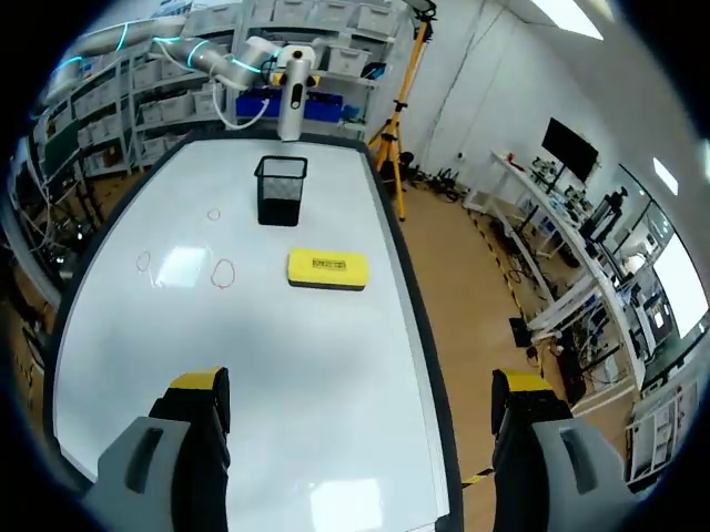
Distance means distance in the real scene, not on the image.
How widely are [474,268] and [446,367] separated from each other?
910 millimetres

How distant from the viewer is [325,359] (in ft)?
0.842

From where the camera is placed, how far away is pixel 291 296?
298 mm

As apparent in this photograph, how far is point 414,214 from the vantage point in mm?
1969

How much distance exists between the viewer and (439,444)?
213 mm

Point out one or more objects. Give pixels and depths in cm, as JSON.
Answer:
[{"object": "eraser", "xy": [327, 268], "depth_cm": 31.0}, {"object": "holder", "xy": [279, 190], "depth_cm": 32.2}]

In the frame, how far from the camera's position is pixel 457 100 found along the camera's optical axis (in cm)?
184.5

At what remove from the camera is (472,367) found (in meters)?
1.158

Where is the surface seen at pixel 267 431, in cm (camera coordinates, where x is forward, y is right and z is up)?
(18.7, -9.6, -16.6)

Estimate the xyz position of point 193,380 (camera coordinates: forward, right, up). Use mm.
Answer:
(67, -66, -43)

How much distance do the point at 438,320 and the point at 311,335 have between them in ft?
3.889

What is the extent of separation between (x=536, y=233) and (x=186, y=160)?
3.691 m

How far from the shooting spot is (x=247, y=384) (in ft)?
0.699

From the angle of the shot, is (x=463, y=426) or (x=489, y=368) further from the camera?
(x=489, y=368)

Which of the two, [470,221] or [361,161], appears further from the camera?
[470,221]

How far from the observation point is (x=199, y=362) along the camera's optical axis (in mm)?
207

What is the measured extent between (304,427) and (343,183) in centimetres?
48.1

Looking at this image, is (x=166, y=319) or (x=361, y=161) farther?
(x=361, y=161)
